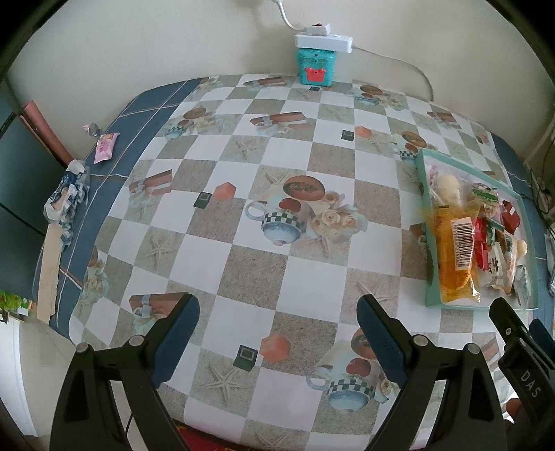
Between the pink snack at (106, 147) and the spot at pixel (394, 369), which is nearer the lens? Pretty sure it's the spot at pixel (394, 369).
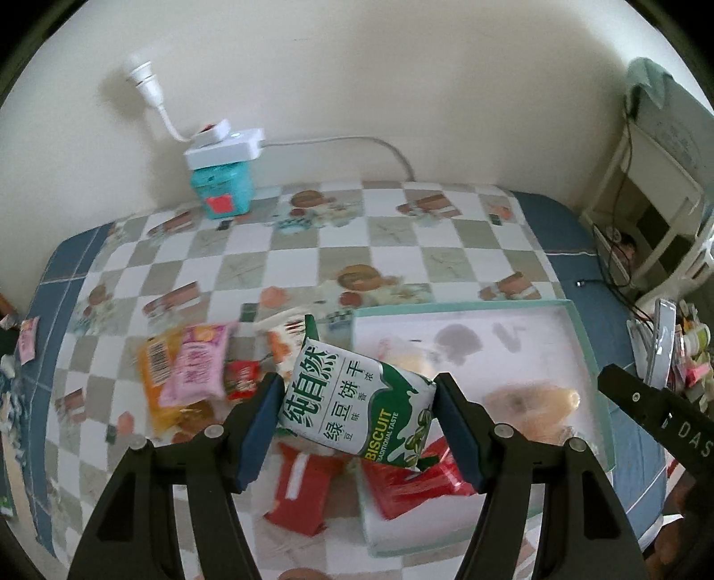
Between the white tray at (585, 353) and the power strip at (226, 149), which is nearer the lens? Pretty sure it's the white tray.
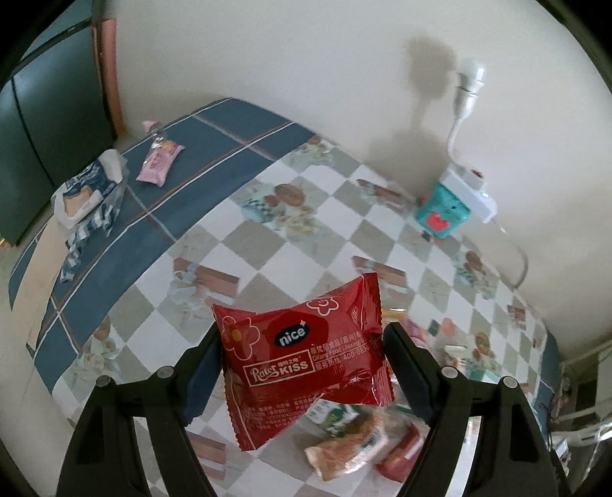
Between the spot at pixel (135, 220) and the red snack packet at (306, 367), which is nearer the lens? Pretty sure it's the red snack packet at (306, 367).
